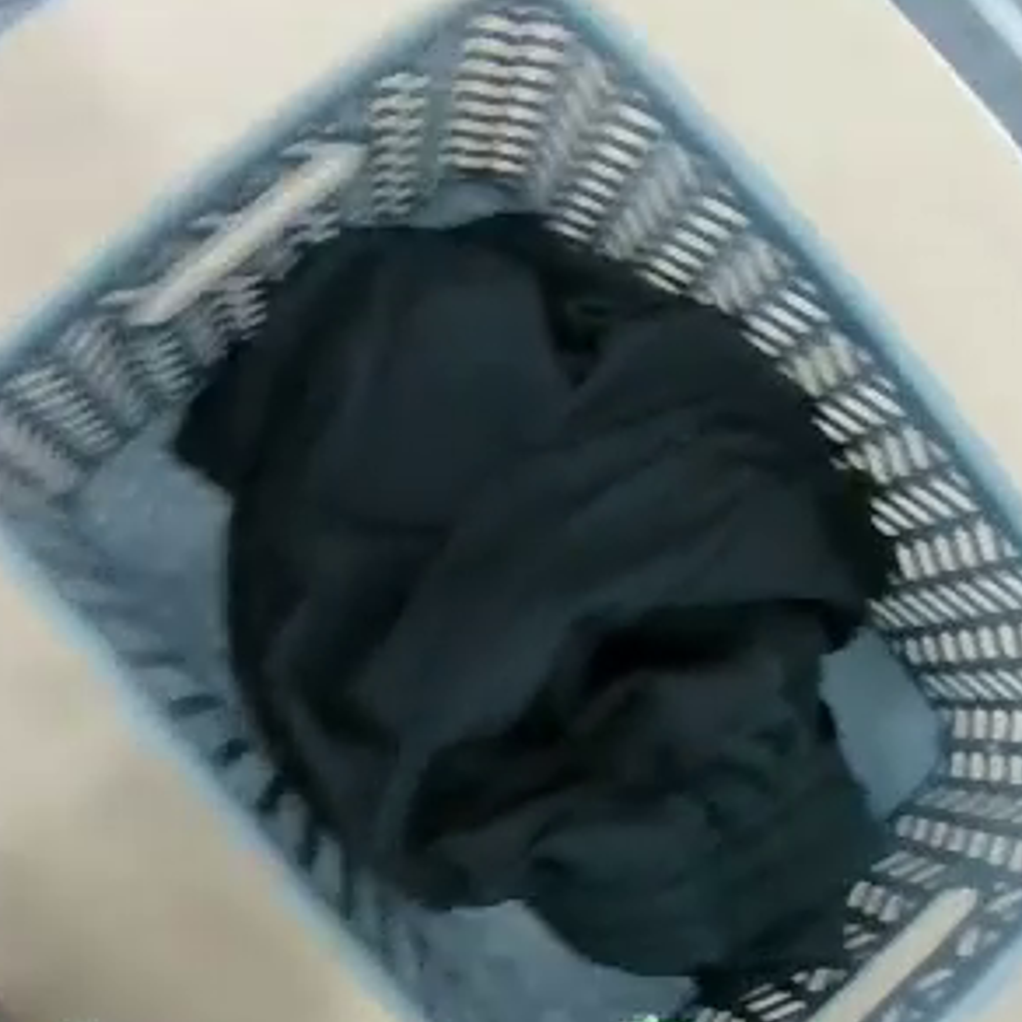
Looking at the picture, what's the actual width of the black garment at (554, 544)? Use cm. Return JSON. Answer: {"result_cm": 19.2}
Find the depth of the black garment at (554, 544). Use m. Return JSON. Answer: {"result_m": 0.299}
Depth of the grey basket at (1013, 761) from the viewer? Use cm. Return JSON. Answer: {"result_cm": 39.3}
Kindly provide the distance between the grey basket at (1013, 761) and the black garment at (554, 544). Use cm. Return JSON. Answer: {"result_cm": 21.2}
